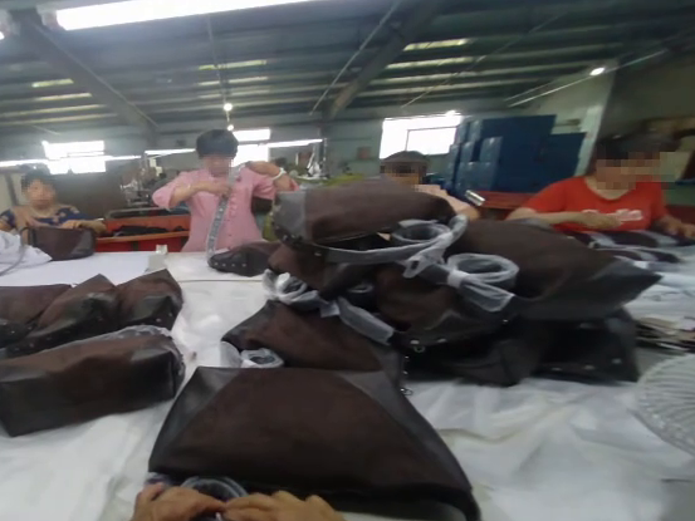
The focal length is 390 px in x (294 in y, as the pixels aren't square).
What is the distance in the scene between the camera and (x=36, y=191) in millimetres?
1574

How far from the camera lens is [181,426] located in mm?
464

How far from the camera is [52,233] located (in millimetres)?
1471

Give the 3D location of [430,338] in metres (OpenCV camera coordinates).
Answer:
(0.119, 0.169, 0.736)

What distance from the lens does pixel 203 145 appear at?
1569 mm

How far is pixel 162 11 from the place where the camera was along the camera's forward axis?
1.098 m

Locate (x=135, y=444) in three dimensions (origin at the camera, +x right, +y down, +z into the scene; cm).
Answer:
(-28.3, 35.1, 47.9)

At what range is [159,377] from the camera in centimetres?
55.9

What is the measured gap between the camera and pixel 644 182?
229.0 cm

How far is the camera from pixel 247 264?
134.0cm

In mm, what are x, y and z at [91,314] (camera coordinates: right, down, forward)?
(-504, 147, 682)

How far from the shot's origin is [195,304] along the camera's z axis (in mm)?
990

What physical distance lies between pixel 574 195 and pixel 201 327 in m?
1.936
